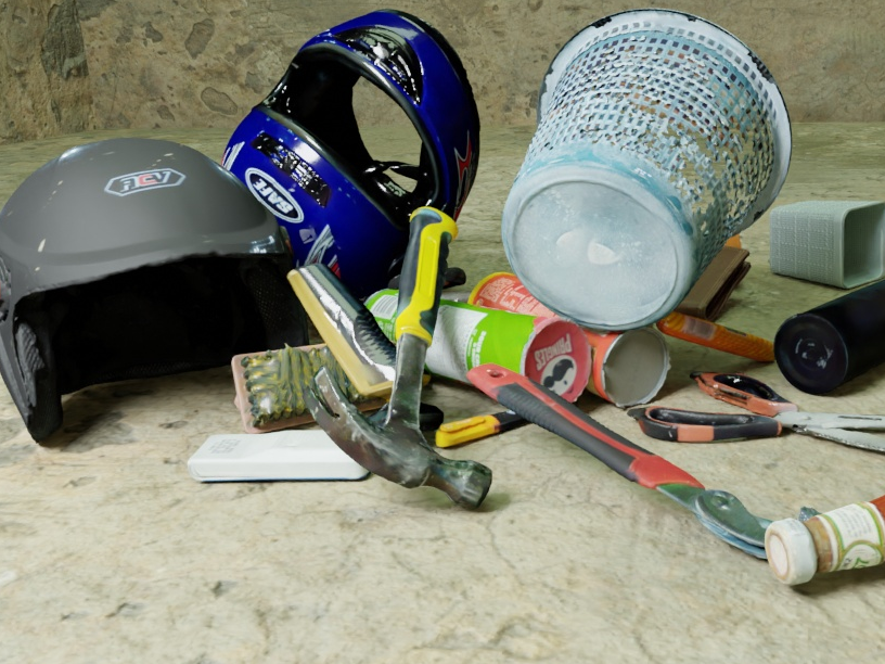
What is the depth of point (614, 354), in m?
0.835
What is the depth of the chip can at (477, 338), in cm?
83.5
